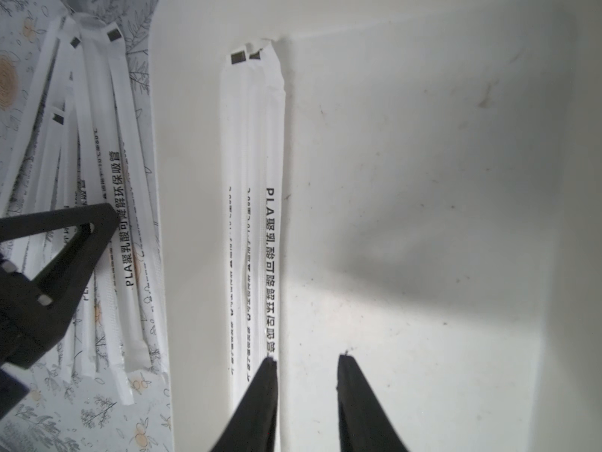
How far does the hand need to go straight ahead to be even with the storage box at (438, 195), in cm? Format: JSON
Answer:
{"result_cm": 5.0}
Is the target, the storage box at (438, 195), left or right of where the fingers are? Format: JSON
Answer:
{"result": "right"}
